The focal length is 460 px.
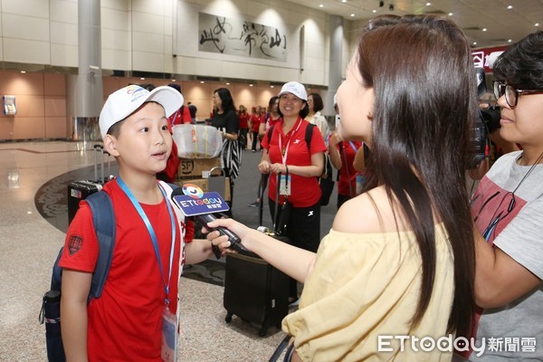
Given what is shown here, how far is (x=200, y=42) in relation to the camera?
1958cm

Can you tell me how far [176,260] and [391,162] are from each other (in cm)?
98

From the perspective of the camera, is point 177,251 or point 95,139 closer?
point 177,251

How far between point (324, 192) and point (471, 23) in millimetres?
23317

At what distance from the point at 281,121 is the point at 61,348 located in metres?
2.75

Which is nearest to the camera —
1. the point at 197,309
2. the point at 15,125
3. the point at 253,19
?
the point at 197,309

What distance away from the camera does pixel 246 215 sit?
6309mm

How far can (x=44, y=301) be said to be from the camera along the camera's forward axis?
145 centimetres

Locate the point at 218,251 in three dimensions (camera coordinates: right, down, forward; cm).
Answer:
(-17, 23, 147)

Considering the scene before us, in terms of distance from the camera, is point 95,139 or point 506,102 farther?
point 95,139

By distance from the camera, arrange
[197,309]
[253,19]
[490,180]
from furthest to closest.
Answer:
[253,19]
[197,309]
[490,180]

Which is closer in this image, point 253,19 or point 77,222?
point 77,222

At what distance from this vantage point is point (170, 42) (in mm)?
18734

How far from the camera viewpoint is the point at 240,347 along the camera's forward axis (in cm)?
280

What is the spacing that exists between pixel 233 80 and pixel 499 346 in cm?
2090

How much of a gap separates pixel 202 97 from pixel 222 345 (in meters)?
19.4

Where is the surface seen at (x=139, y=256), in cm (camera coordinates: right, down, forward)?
(-43, 24, 148)

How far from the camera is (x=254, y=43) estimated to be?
21.9m

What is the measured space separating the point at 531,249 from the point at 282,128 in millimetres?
2953

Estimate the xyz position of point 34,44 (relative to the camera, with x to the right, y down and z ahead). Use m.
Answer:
(-8.12, -4.67, 15.70)

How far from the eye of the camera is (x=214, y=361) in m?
2.63

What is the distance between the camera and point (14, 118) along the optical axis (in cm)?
1652

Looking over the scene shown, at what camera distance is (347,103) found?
935 mm
